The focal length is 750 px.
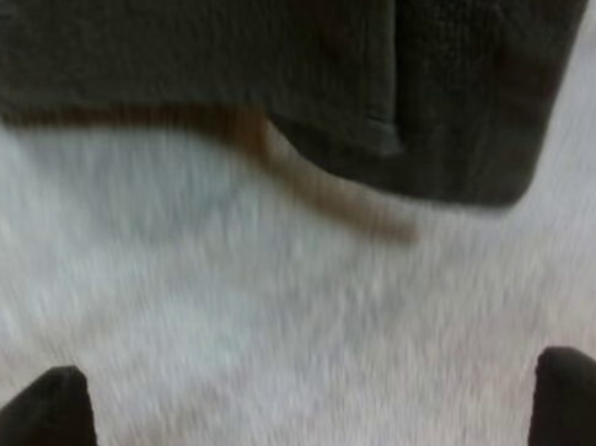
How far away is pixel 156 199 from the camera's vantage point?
279 millimetres

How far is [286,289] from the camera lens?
283 millimetres

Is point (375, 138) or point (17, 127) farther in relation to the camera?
point (17, 127)

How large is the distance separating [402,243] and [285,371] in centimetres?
7.0

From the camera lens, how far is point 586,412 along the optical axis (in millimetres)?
85

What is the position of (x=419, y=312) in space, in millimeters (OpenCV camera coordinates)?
(47, 35, 294)

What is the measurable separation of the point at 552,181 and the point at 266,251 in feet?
0.425

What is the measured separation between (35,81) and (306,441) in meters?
0.154

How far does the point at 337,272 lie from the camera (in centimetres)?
29.0

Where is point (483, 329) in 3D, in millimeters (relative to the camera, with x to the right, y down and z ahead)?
(73, 42, 298)

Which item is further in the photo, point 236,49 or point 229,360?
point 229,360

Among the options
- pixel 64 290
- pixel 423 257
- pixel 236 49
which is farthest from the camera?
pixel 423 257

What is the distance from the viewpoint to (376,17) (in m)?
0.184

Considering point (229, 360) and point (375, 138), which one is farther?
point (229, 360)

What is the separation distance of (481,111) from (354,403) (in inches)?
5.04

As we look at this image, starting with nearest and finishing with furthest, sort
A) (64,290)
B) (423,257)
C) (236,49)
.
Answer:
(236,49)
(64,290)
(423,257)

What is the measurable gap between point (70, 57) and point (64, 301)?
0.300 ft

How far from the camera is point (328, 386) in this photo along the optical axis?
10.94 inches

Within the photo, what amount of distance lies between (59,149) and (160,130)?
3.8cm

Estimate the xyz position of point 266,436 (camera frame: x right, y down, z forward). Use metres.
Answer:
(-0.011, 0.076, 0.268)

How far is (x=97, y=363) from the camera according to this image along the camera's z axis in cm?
26.0

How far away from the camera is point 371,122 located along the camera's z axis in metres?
0.206

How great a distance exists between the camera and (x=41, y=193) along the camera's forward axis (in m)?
0.269
